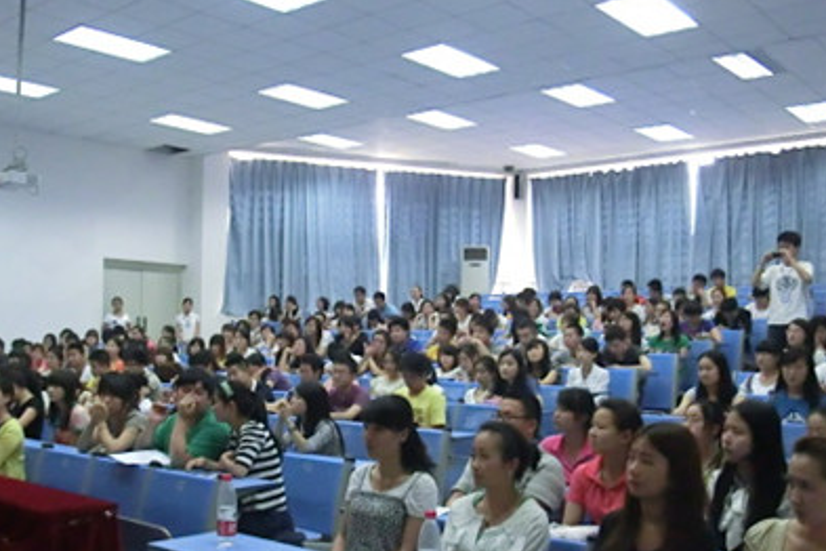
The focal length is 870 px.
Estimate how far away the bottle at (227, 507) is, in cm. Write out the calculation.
Edges: (226, 473), (226, 540)
Physical size ≈ 21.5 cm
Apparent size = 540 - 473 = 67 px
Distance from the camera = focal length × physical size / apparent size = 870 × 21.5 / 67 = 279.2 cm
